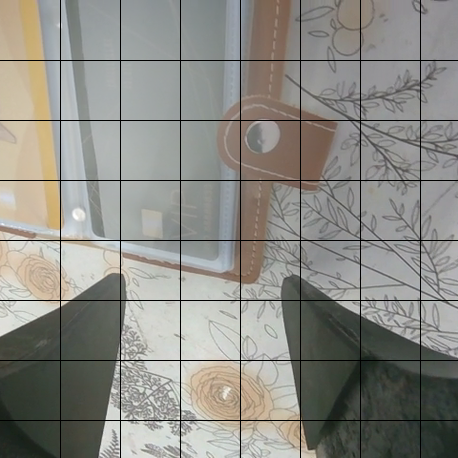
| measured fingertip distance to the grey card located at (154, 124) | 58 mm. |
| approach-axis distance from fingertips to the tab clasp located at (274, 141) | 6 mm. |
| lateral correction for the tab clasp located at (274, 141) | Right. |
